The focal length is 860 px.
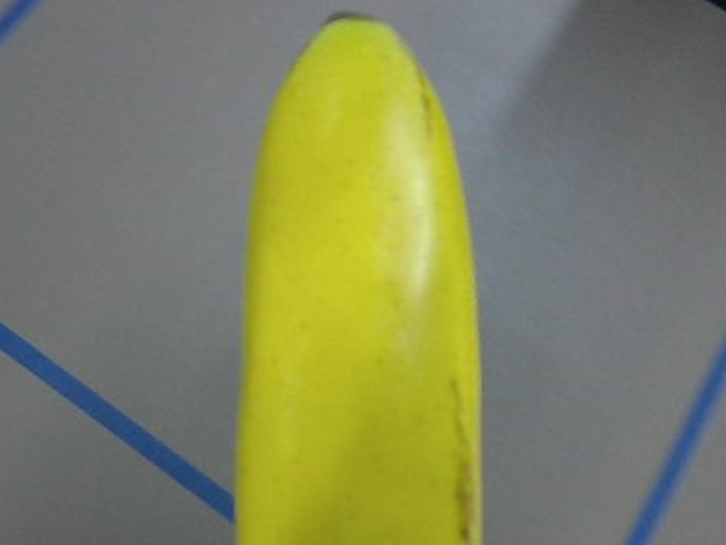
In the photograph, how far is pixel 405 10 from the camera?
49.9 centimetres

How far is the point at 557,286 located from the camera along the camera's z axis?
463 mm

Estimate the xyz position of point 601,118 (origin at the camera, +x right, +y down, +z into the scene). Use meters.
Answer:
(0.133, -0.086, 0.501)

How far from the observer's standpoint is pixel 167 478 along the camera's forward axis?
39.1 cm

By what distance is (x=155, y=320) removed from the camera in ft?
1.359

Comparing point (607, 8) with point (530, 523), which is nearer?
point (530, 523)

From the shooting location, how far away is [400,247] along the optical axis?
119 mm

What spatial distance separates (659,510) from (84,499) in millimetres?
279

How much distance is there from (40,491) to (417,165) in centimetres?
31.7

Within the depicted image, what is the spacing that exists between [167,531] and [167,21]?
0.269 meters

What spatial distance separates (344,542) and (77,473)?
0.309 meters

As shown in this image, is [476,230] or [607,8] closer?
[476,230]

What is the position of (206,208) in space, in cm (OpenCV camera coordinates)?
(-8.0, -3.3, 43.8)

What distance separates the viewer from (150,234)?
16.83 inches

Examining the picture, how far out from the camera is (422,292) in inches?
4.63

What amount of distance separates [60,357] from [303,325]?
31.4cm

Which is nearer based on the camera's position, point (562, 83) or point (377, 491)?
point (377, 491)

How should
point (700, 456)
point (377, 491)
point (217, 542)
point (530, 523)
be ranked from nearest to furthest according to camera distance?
1. point (377, 491)
2. point (217, 542)
3. point (530, 523)
4. point (700, 456)

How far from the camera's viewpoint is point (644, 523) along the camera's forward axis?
0.431m

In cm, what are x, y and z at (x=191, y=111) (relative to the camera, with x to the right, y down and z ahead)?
(-9.1, -8.5, 45.3)

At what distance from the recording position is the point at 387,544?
0.109 metres

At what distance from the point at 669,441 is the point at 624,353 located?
0.049 metres

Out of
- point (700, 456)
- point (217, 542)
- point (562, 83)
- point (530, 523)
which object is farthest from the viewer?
point (562, 83)
